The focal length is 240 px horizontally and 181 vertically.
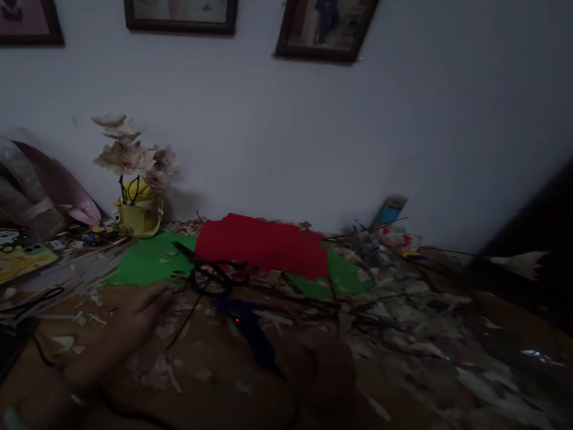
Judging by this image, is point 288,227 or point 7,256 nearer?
point 7,256

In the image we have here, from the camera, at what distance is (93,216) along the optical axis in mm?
541

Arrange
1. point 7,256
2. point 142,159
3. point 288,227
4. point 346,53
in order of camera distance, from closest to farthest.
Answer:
point 142,159 → point 7,256 → point 346,53 → point 288,227

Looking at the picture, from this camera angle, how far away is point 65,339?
273mm

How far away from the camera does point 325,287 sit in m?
0.518

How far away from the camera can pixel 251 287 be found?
475 millimetres

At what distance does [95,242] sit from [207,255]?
26.4 cm

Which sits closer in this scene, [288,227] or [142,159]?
[142,159]

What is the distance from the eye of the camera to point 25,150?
0.409 meters

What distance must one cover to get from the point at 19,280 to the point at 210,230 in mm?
385

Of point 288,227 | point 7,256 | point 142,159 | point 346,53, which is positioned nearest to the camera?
point 142,159

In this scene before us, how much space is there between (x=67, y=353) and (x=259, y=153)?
2.040 ft

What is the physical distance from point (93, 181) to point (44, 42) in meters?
0.384

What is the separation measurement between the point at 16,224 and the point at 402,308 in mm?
746

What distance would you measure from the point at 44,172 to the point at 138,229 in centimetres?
30.6

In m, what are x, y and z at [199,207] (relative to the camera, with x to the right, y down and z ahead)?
(-0.241, -0.025, 0.635)

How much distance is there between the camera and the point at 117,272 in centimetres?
41.1

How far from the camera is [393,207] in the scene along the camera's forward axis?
0.705 meters

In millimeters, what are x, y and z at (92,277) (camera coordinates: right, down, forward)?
(-364, 162, 382)

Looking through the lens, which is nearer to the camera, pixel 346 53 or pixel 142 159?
pixel 142 159

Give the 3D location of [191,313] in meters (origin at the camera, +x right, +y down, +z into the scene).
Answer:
(-0.156, 0.217, 0.379)

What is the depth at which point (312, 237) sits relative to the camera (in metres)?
0.644

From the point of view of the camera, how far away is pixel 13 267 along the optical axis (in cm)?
32.7
